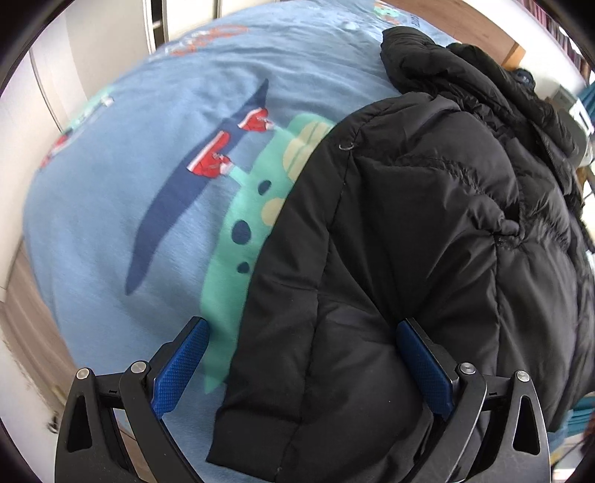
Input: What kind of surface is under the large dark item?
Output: It is lying on blue fabric with a cartoon print, which looks like bedding.
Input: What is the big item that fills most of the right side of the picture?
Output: It is a black, quilted, puffy garment that looks like a jacket or coat.
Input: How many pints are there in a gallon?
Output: Eight pints
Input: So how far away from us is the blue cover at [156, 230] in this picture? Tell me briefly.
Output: 11.5 cm from the camera.
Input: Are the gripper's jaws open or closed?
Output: The gripper's jaws are open, with a gap between them.
